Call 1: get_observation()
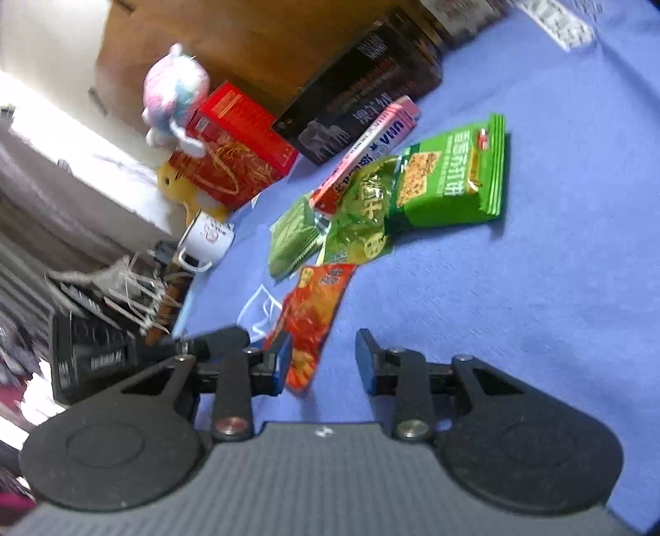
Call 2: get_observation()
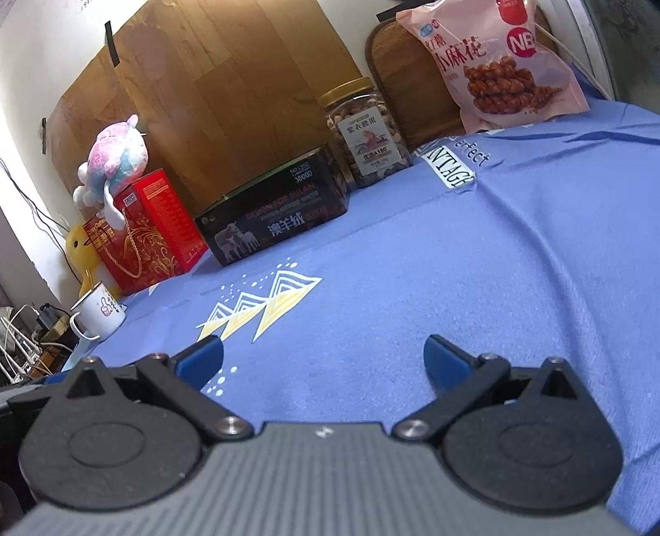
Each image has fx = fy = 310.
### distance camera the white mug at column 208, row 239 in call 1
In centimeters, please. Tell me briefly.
52.9 cm, roughly.

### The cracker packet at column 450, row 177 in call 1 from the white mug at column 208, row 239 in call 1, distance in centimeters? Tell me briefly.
47.5 cm

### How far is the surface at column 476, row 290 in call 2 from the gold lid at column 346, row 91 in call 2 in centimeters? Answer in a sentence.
My estimate is 32.5 cm.

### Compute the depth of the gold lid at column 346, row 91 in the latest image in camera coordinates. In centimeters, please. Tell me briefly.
35.9 cm from the camera.

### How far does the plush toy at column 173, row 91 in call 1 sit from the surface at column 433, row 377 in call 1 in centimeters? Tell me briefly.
Roughly 55.5 cm in a straight line.

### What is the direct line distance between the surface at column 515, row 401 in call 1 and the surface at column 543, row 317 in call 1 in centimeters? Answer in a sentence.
That's roughly 5.1 cm.

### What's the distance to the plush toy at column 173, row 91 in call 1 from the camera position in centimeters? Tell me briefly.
Approximately 41.5 cm.

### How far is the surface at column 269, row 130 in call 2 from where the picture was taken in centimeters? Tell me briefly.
Approximately 47.9 cm.

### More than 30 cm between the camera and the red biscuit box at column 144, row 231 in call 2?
yes

